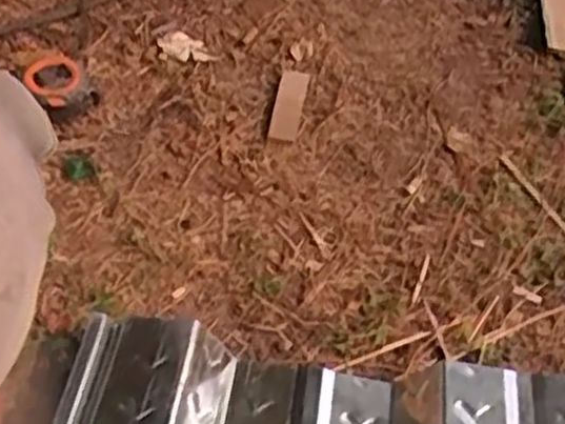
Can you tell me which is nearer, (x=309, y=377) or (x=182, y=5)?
(x=309, y=377)

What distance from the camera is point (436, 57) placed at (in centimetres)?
95.4

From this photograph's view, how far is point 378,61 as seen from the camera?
0.925 meters

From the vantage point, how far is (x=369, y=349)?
0.709m

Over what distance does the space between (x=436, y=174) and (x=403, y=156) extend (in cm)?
4.3

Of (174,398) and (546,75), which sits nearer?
(174,398)

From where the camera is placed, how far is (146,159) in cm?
84.0

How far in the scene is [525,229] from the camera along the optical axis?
797 mm

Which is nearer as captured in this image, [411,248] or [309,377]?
[309,377]

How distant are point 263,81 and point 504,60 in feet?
0.939

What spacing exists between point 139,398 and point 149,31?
0.488m

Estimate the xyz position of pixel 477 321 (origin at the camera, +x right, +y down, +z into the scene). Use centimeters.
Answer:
(17.6, 9.9, 72.5)

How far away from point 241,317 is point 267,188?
154 mm

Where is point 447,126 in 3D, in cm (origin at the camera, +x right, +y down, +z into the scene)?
(18.0, -9.3, 87.5)

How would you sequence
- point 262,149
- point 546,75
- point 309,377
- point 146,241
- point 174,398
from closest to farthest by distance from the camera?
1. point 174,398
2. point 309,377
3. point 146,241
4. point 262,149
5. point 546,75

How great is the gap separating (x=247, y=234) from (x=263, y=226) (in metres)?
0.019

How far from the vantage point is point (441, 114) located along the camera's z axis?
2.904 ft

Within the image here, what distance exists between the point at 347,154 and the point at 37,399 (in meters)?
0.393

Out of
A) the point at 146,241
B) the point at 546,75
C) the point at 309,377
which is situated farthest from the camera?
the point at 546,75

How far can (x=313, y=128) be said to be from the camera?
876 millimetres

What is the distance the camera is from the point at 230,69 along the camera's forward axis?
0.916 meters

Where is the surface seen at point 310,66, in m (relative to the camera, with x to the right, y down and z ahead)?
(0.032, -0.163, 0.915)

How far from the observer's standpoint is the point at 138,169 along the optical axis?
2.720ft
